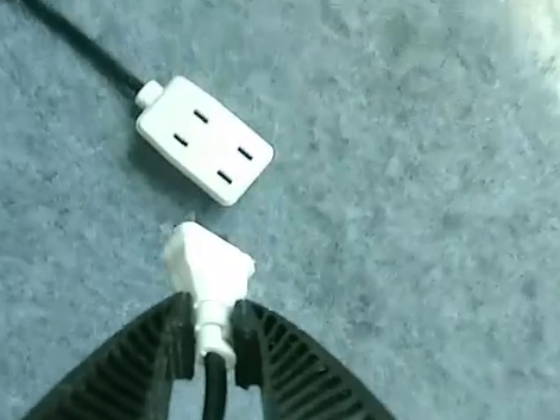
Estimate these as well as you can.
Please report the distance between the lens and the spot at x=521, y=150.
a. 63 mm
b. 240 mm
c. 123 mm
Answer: b. 240 mm
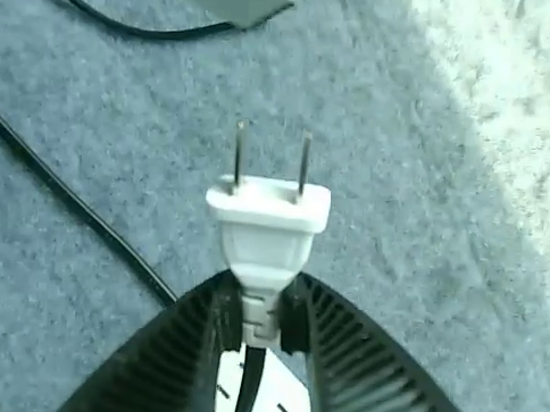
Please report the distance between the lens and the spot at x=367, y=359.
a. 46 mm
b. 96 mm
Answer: b. 96 mm
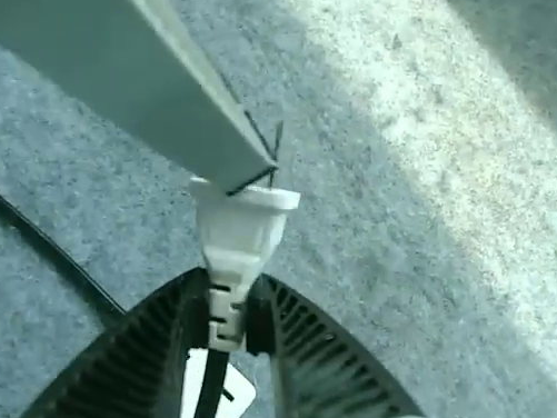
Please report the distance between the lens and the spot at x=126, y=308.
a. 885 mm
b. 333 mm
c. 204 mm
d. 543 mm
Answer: c. 204 mm
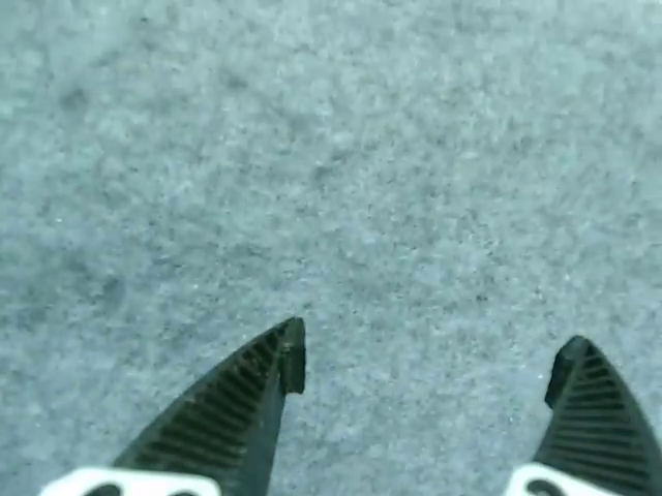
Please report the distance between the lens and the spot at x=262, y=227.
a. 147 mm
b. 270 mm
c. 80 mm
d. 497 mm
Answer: a. 147 mm
